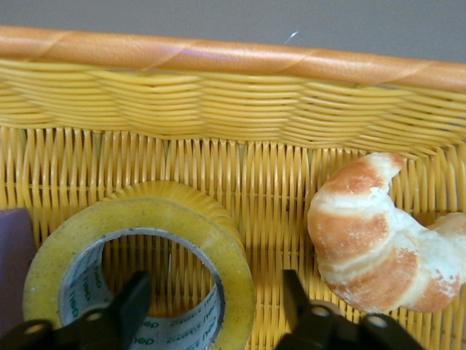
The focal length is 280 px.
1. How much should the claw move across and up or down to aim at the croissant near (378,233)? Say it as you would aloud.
Eight centimetres right, three centimetres up
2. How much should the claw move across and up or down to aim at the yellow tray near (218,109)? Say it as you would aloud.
Zero centimetres right, nine centimetres up
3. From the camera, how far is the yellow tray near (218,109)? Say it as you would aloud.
Fourteen centimetres
